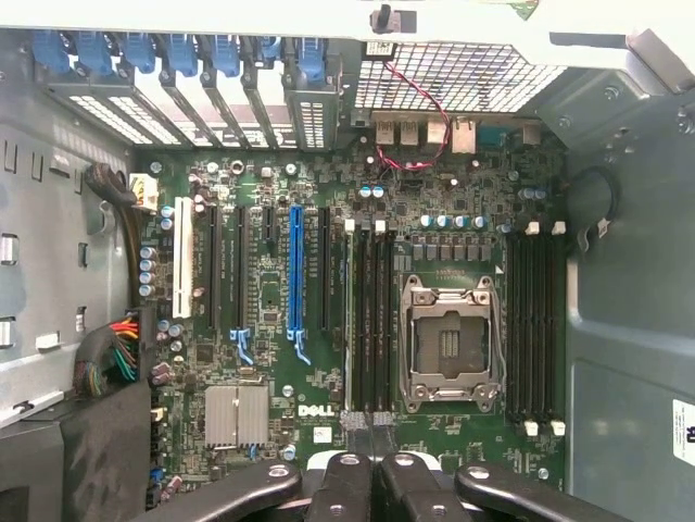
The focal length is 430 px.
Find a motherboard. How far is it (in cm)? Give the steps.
Location: (339, 294)
Endpoints: (159, 315), (563, 311)
Span in pixels = √((563 − 159)² + (315 − 311)²) = 404 px
True span ≈ 30.5 cm
Depth = focal length × true span ÷ span in pixels = 430 × 30.5 ÷ 404 = 32.5 cm
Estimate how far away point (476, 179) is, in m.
0.329
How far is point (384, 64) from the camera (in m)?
0.214
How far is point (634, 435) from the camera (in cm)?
25.7
